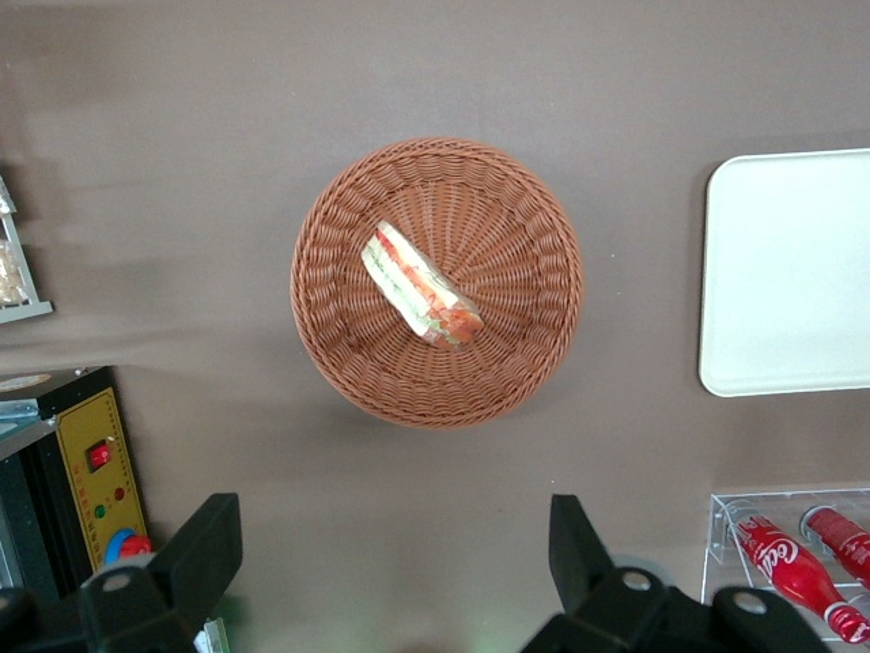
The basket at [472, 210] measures 29 centimetres across.
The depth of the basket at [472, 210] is 55 centimetres.
